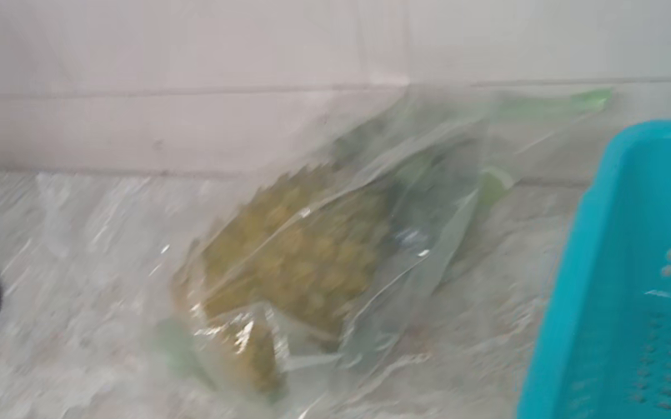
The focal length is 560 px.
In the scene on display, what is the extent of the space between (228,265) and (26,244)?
0.353 m

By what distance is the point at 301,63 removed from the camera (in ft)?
1.530

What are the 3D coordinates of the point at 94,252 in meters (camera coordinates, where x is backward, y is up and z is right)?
(-0.541, -0.042, -0.232)

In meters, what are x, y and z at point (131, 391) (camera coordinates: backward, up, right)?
(-0.423, -0.135, -0.161)

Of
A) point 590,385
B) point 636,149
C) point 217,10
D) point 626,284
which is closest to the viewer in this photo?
point 590,385

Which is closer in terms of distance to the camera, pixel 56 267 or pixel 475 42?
pixel 475 42

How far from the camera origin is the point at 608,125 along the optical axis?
0.440 metres

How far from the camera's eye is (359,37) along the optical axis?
0.441 meters

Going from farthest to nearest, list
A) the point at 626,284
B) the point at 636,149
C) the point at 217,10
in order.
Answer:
1. the point at 217,10
2. the point at 626,284
3. the point at 636,149

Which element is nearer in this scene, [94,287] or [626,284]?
[626,284]

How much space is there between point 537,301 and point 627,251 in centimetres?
6.6

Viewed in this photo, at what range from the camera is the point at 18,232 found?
0.585m

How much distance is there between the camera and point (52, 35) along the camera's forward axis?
20.34 inches

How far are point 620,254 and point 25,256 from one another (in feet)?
1.734

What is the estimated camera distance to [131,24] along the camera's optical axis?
48.3 cm

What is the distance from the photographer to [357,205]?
362 millimetres

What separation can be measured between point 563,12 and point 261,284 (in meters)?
0.259

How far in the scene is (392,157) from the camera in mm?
387

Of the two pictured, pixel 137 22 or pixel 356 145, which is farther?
pixel 137 22

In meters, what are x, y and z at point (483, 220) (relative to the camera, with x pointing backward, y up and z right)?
(-0.466, -0.012, 0.120)

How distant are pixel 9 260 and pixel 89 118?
15.4cm

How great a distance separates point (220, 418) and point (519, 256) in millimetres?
254

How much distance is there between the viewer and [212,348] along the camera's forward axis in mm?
303
